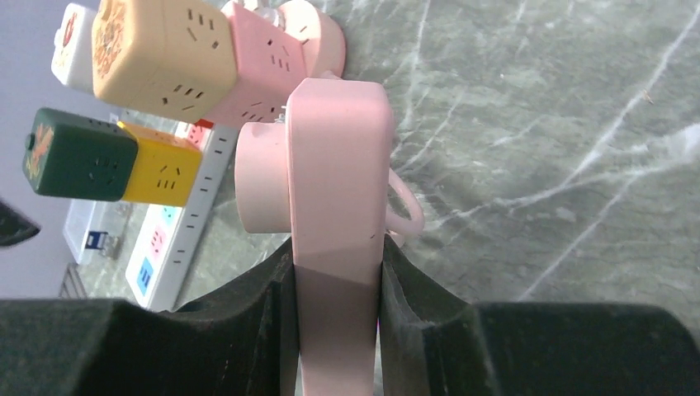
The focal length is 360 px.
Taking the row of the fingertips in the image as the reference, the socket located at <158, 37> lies above it.
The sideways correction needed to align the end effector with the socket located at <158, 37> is 0.09 m to the left.
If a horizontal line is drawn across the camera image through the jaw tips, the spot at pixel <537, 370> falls below it.
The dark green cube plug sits 0.23 m from the gripper's fingertips.
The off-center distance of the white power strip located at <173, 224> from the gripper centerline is 0.18 m to the left.
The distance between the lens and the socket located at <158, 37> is 0.18 m.
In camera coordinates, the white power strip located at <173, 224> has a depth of 0.36 m.
